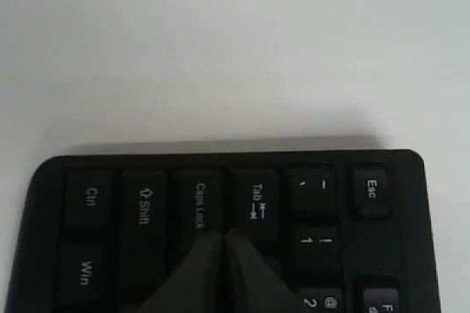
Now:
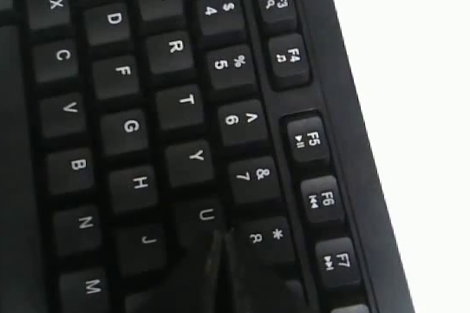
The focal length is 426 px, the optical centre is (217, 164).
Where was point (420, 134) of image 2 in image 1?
out of view
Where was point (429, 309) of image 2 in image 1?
out of view
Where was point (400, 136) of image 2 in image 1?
out of view
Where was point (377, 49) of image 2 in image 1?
out of view
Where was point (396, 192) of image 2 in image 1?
out of view
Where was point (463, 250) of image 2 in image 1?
out of view
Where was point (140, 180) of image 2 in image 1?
out of view
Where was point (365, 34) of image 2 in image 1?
out of view
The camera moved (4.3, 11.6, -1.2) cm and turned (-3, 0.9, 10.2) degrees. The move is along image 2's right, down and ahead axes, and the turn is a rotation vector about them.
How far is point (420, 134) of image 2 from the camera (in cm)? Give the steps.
In image 1: out of view, so can't triangulate
Depth by eye ≈ 15.3 cm
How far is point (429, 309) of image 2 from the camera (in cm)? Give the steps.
In image 1: out of view, so can't triangulate
Depth by eye ≈ 14.3 cm
